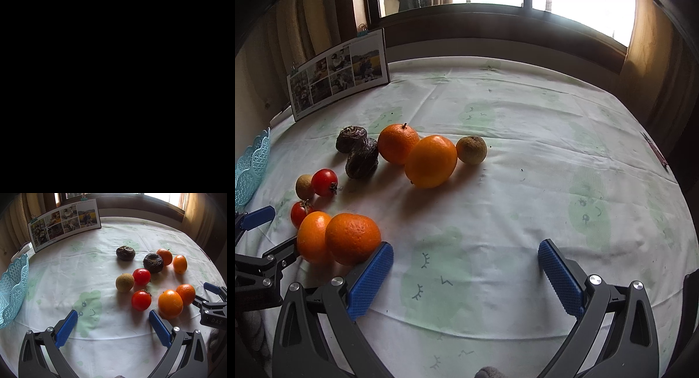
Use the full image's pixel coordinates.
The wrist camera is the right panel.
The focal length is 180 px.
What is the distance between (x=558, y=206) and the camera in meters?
0.130

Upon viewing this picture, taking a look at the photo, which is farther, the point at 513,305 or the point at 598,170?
the point at 598,170

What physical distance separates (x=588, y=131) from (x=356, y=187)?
0.291 metres

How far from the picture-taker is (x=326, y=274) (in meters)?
0.097

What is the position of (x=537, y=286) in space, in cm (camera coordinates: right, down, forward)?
(4.6, 6.0, 9.6)

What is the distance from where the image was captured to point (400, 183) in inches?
5.79

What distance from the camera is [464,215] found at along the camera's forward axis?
5.03 inches

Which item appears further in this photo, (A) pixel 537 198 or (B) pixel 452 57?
(B) pixel 452 57

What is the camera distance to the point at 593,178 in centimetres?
14.8

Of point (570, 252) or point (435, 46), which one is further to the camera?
point (435, 46)

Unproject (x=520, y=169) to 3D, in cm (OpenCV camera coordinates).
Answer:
(4.8, -2.0, 15.4)

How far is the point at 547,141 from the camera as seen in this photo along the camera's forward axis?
179mm

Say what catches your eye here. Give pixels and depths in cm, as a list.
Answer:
- dimpled orange mandarin (352, 237): 8.7 cm
- table (525, 180): 14.6 cm

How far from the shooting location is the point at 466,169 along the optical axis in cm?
15.4

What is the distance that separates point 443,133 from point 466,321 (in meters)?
0.173

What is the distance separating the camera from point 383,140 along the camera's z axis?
139mm

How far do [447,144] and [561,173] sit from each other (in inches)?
4.25
